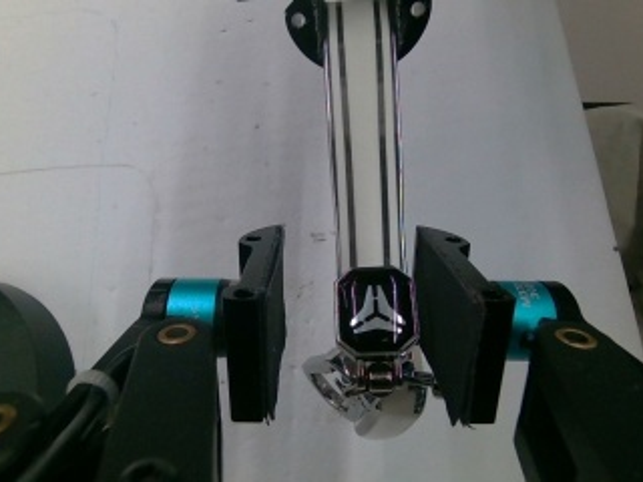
How far would I have to move to get from the chrome bar near (364,151) to point (85,61) in a straight line? Use a full sentence.
Answer: The real-world distance between the chrome bar near (364,151) and point (85,61) is approximately 0.288 m.
I need to know which is nearer the camera, the chrome bar near (364,151) or point (85,61). Use a full sentence.
Answer: Depth-wise, of the chrome bar near (364,151) and point (85,61), the nearer is the chrome bar near (364,151).
Say the depth of point (445,418). Use a full sentence.
Answer: The camera sees point (445,418) at a depth of 0.223 m.
I need the actual distance from point (445,418) to point (41,91), not the on-screen one. Use a full sentence.
Answer: From point (445,418) to point (41,91) it is 0.333 m.
depth of point (627,328)
Use a full sentence.
Answer: Point (627,328) has a depth from the camera of 0.229 m.
What distance separates point (412,167) from the camera? Use a full sentence.
Answer: The depth at point (412,167) is 0.263 m.
Depth of point (529,292) from the viewer? Use a full sentence.
Answer: By my estimate, point (529,292) is 0.086 m from the camera.
Could you estimate how far point (617,151) is from the camera? Use a full sentence.
Answer: In this image, the depth of point (617,151) is roughly 0.365 m.
